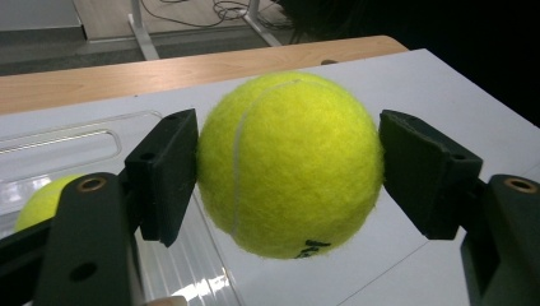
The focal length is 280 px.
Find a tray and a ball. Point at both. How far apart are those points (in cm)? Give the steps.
Tray: pixel (78, 135), depth ≈ 27.5 cm
Ball: pixel (289, 167), depth ≈ 8.0 cm
Offset in the image plane ≈ 19.9 cm
Depth offset = 27.5 − 8.0 = 19.5 cm
Distance = √(offset in the image plane² + depth offset²) = √(19.9² + 19.5²) = 27.9 cm
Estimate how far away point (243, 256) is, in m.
0.231
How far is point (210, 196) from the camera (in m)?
0.097
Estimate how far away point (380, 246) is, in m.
0.266
